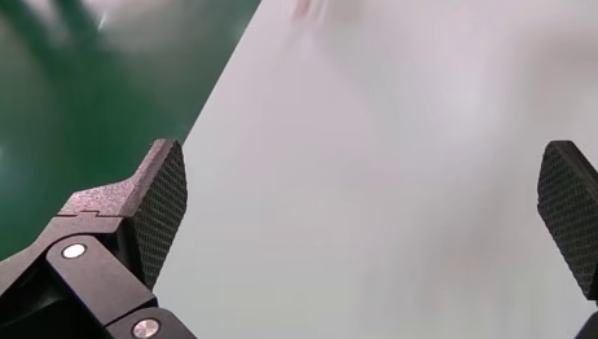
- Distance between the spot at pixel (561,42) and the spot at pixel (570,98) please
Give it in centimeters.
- About 10.5 cm.
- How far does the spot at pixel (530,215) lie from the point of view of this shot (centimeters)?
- About 58.1 cm.
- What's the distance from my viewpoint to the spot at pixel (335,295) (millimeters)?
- About 533 mm.
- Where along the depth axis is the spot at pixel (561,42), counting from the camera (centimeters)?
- About 72.5 cm.
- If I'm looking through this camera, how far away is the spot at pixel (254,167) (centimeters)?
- About 62.4 cm.
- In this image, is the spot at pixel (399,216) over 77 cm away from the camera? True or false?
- False.
